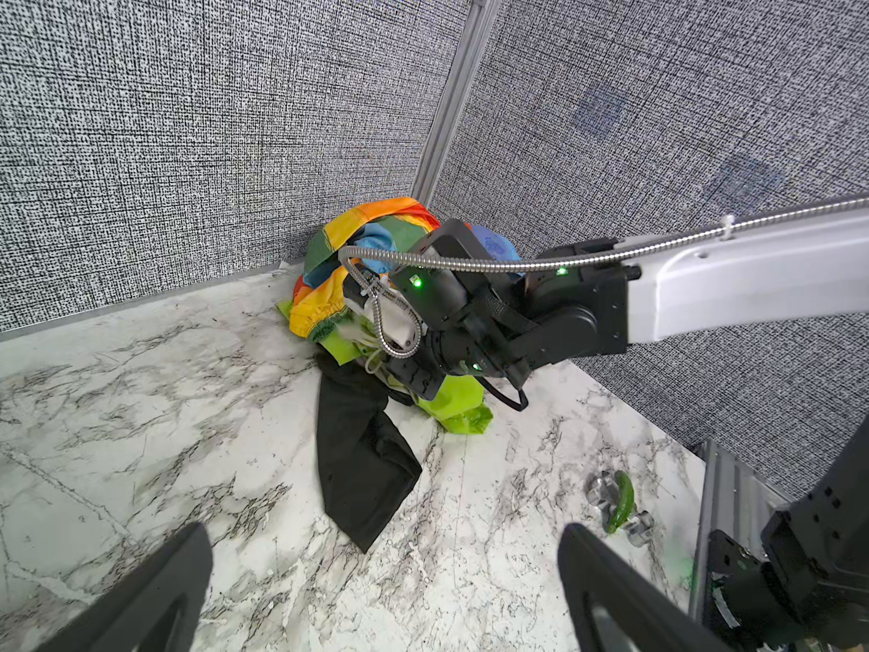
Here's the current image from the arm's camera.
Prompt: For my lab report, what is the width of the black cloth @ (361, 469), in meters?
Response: 0.10 m

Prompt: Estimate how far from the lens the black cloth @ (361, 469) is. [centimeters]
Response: 40 cm

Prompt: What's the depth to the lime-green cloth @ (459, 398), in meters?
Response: 0.45 m

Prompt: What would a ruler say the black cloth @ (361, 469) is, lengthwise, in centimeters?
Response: 19 cm

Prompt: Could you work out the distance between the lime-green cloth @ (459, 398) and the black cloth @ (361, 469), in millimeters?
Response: 144 mm

